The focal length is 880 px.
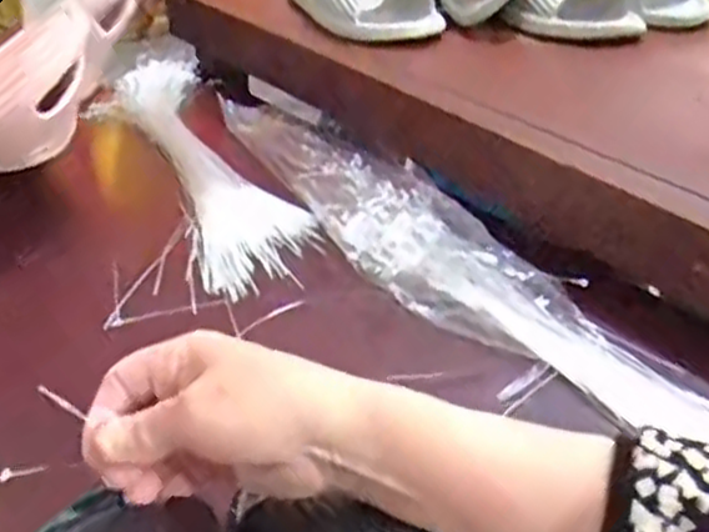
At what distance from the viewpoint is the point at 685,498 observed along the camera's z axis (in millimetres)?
311

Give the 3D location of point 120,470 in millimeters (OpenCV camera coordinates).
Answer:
(-102, 89, 382)

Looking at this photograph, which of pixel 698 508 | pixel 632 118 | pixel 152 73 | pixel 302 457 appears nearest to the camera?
pixel 698 508

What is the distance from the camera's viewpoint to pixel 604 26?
0.88 metres

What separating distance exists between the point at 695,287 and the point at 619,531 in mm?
313

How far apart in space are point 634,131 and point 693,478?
0.60 metres

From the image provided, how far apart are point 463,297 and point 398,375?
2.99 inches

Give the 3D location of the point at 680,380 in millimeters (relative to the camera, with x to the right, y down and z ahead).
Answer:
(206, 72, 552)

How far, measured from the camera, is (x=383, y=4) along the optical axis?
0.99 m

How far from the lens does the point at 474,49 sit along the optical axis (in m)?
0.93

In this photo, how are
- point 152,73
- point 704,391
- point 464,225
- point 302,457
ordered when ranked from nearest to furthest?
point 302,457 → point 704,391 → point 464,225 → point 152,73

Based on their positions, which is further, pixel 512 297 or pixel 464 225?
pixel 464 225

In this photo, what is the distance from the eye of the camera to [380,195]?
74.5 centimetres

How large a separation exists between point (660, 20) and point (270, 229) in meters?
0.54

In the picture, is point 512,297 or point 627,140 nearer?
point 512,297

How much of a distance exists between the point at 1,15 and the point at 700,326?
0.80m

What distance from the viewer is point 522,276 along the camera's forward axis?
2.073 feet

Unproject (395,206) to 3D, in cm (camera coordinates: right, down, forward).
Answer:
(3.4, -4.9, 72.7)

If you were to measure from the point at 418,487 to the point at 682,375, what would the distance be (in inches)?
10.58

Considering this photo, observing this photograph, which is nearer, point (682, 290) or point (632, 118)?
point (682, 290)

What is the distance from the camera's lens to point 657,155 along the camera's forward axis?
83.7 centimetres

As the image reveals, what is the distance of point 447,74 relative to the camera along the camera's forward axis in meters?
0.93

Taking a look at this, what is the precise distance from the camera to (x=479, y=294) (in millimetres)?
607
